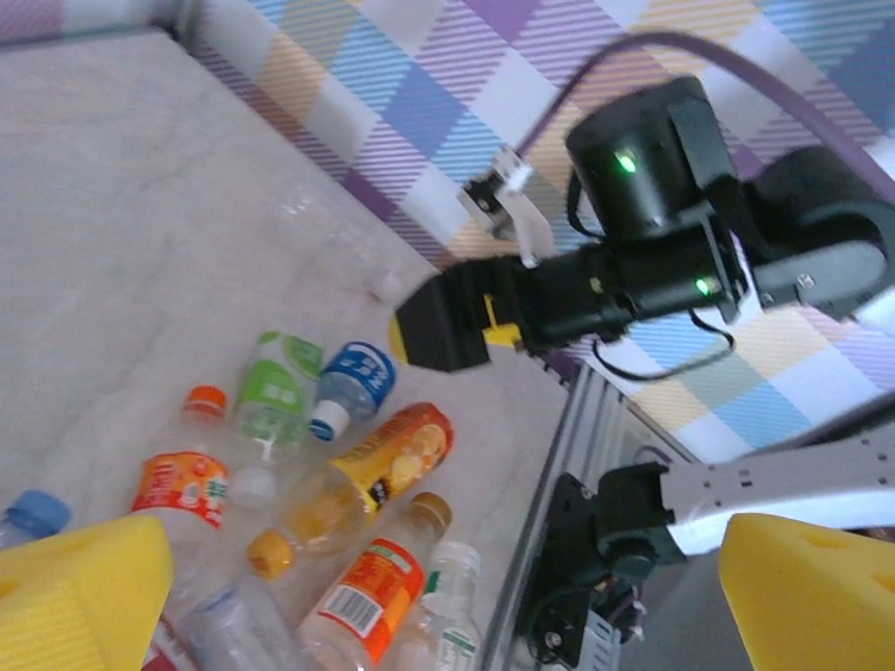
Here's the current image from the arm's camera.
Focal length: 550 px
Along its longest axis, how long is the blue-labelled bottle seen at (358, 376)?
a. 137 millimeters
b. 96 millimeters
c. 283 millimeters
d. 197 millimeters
b
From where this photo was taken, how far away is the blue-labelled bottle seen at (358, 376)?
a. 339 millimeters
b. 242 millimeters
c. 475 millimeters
c
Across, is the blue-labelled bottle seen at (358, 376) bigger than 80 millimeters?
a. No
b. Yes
a
